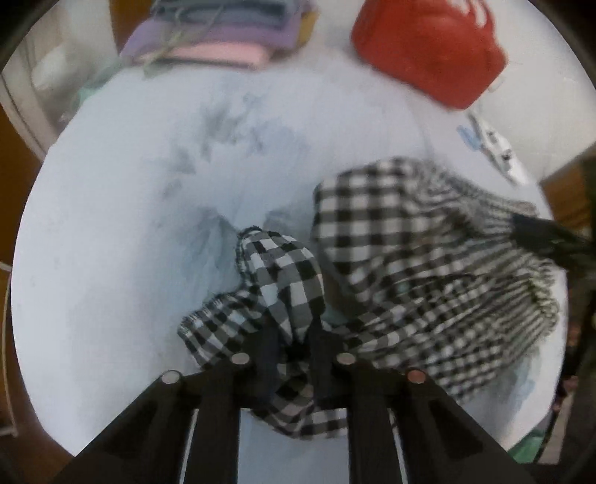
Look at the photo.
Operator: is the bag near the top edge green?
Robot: No, the bag near the top edge is red.
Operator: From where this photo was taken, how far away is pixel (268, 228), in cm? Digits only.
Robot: 18.1
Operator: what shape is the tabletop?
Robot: Round
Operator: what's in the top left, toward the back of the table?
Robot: It's a stack of folded cloths in several colours.
